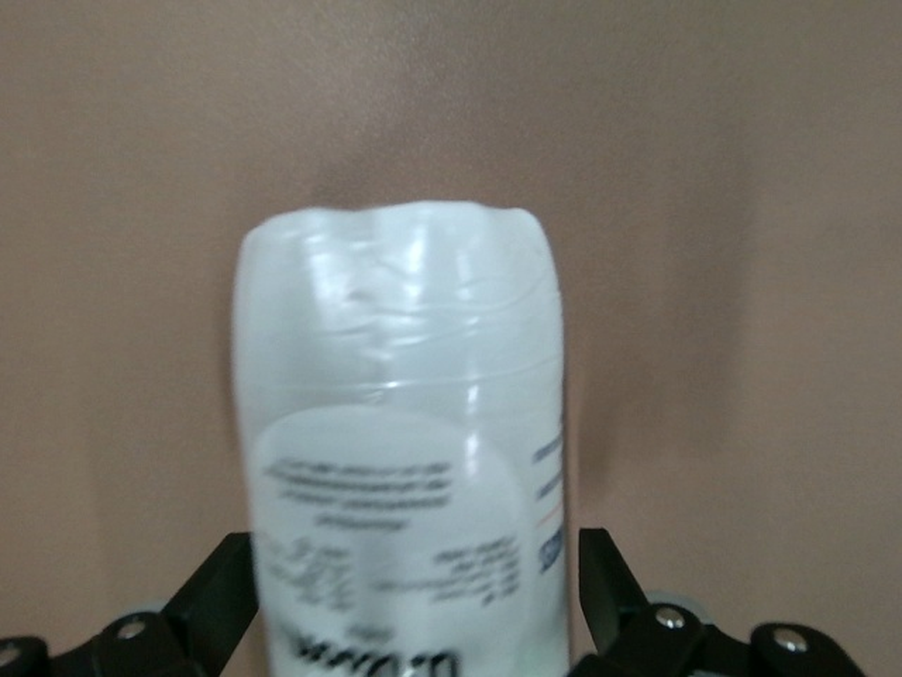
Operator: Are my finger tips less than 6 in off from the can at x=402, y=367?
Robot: Yep
